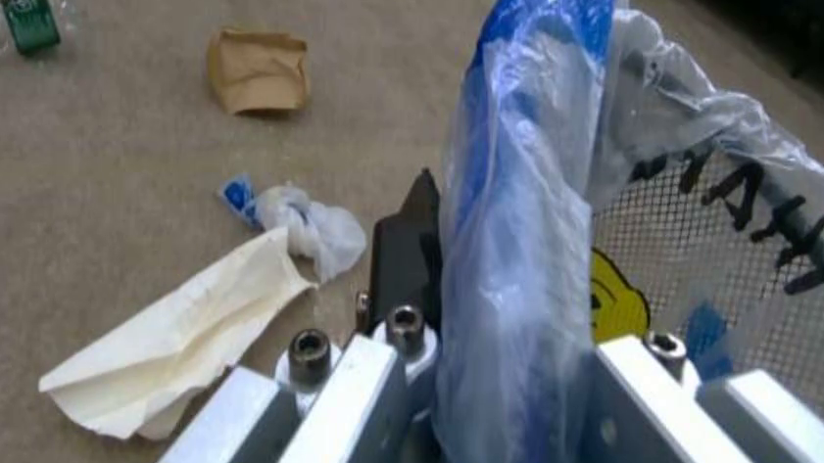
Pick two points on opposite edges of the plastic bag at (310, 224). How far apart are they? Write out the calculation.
Actual span ≈ 6.5 cm
Edges: (289, 247), (328, 207)
Span in pixels = √((328 - 289)² + (247 - 207)²) = 56 px
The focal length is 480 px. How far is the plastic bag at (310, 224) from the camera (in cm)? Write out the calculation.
Distance = focal length × actual span / span in pixels = 480 × 6.5 / 56 = 55.7 cm
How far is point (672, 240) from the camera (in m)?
0.197
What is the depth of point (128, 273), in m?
0.523
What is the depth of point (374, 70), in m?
0.960
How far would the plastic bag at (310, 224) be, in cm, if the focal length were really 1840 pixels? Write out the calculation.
Distance = focal length × actual span / span in pixels = 1840 × 6.5 / 56 = 213.6 cm
